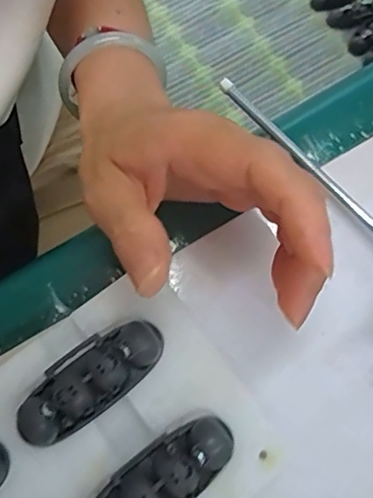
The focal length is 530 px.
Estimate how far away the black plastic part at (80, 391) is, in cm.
20.8
